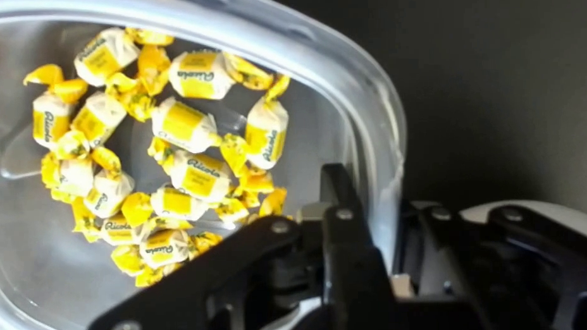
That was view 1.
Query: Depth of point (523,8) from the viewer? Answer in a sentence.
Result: It's about 7.7 in away.
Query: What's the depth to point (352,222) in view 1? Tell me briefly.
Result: Looks like 5.0 in.
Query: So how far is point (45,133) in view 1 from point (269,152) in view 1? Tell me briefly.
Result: Somewhere around 3.6 in.
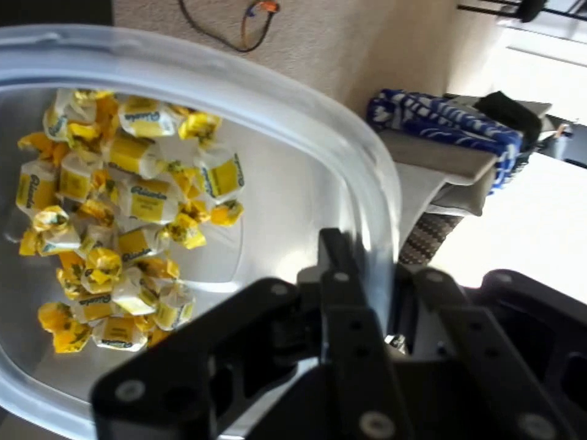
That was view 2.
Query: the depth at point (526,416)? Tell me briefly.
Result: Roughly 2.8 in.
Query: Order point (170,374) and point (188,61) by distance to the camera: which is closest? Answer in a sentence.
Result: The nearer one is point (170,374).
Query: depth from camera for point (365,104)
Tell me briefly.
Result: 87.8 in, roughly.
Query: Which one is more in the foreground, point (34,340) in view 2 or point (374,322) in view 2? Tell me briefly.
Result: Should be point (374,322) in view 2.
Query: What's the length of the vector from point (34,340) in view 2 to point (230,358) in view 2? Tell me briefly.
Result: 6.1 in
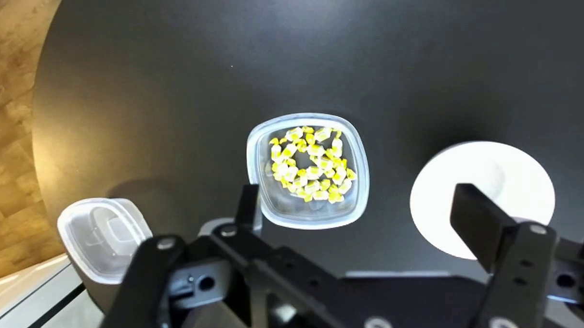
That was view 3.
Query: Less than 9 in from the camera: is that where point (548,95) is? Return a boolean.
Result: false
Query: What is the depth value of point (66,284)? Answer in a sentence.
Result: I'd estimate 50.3 in.
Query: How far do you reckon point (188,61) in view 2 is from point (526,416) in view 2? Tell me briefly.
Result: 4.6 in
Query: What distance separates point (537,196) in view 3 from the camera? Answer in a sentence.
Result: It's roughly 16.3 in from the lens.
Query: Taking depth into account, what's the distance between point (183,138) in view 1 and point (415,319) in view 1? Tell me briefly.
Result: Around 4.9 in.
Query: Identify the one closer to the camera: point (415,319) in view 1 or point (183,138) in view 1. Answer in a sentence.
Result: Point (415,319) in view 1 sits closer.
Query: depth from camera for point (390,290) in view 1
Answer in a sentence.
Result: It's roughly 3.6 in from the lens.
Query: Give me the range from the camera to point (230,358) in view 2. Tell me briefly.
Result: Close to 3.9 in.
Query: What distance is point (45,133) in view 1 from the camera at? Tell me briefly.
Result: About 7.2 in.
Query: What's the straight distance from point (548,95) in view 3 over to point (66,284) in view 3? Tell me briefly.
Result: Close to 59.2 in.
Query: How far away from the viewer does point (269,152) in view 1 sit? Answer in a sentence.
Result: Its depth is about 7.4 in.
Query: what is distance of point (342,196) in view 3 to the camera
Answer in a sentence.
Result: Its depth is about 21.6 in.
